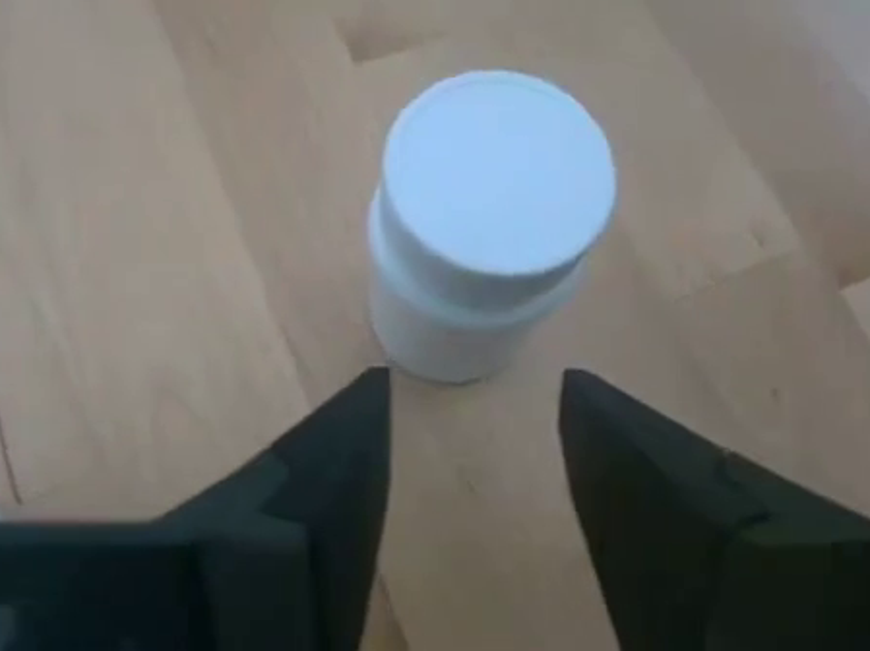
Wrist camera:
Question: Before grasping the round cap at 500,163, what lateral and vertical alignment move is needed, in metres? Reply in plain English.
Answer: To point right at the round cap at 500,163, I need to shift 0.002 meters right and 0.042 meters up.

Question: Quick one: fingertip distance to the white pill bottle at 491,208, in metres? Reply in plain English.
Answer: Right now, the white pill bottle at 491,208 is 0.037 meters from the gripper tips.

